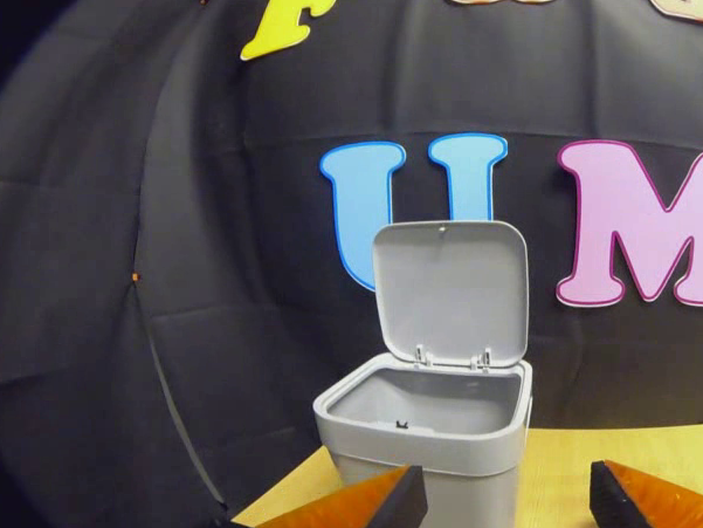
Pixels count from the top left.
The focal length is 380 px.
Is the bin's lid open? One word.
Yes
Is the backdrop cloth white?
No, it's black.
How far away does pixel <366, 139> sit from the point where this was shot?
0.655 metres
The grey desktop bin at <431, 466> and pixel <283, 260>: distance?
0.609 metres
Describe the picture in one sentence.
A grey bin with its lid raised stands on a light wooden table, with orange and black gripper fingers in front and colourful letters on a black cloth behind.
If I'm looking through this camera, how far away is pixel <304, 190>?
0.737 metres
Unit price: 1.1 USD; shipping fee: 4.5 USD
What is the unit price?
1.1 USD
